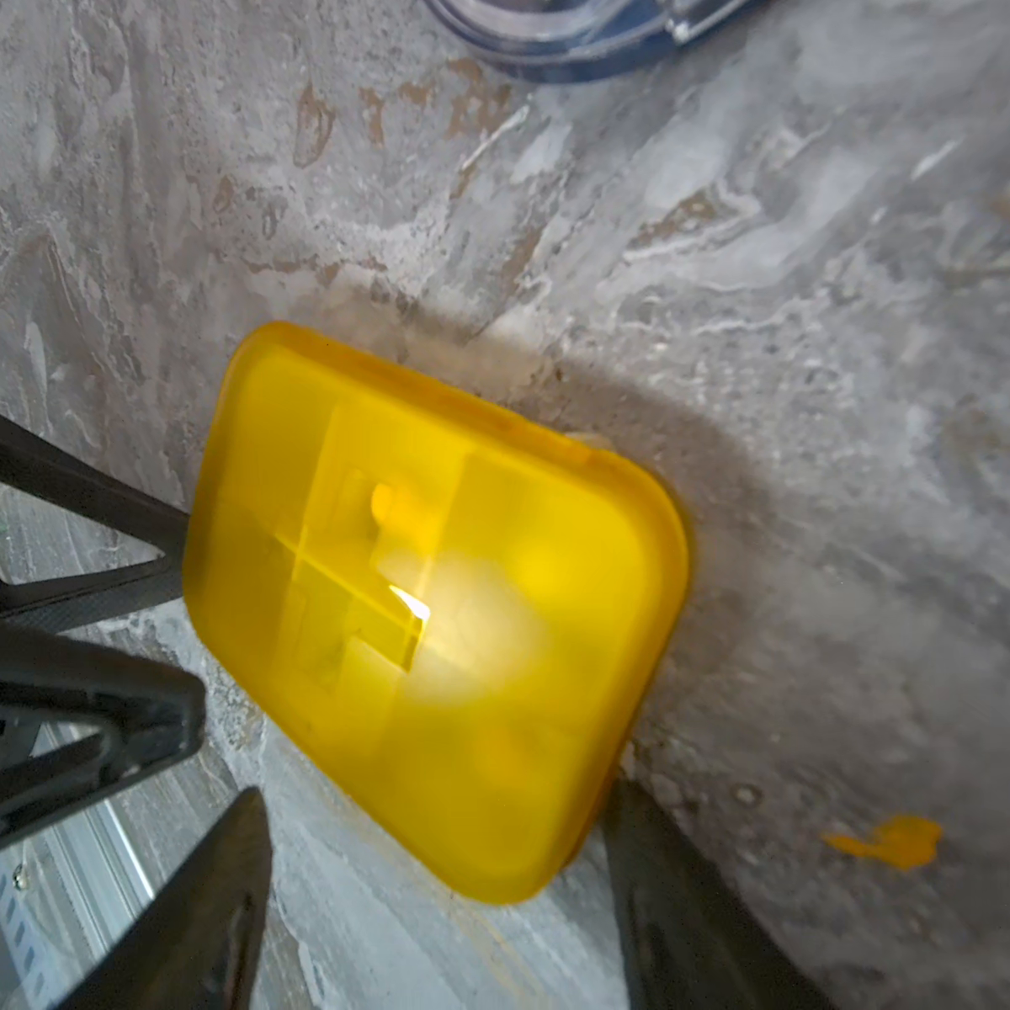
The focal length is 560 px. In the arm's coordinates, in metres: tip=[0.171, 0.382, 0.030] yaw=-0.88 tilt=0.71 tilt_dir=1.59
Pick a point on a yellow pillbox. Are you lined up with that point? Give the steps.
Yellow pillbox: at (438, 612)
Spot straight below the gripper: (501, 772)
Offset right in the picture ≈ 0.000 m
Offset up in the picture ≈ 0.033 m
Picture right, in the arm's axes = (cos(yaw), sin(yaw)) = (cos(-0.88), sin(-0.88)) = (0.637, -0.771)
Picture up, in the arm's axes = (-sin(yaw), cos(yaw)) = (0.771, 0.637)
Move = offset right × picture right + offset up × picture up = 0.000 × (0.637, -0.771) + 0.033 × (0.771, 0.637) = (0.025, 0.021) m
Goal = tip + move = (0.171, 0.382) + (0.025, 0.021) = (0.196, 0.403) m
Distance to move = √(0.025² + 0.021²) = 0.033 m
Lined up (within 0.02 m)? 0.033 ≥ 0.02, so no
